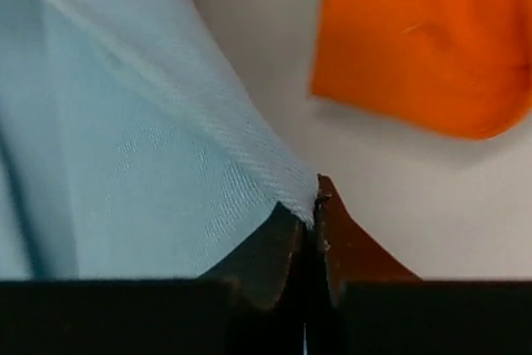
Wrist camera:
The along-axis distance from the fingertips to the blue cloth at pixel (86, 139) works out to 61 mm.
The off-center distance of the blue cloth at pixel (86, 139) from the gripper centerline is 101 mm to the left.
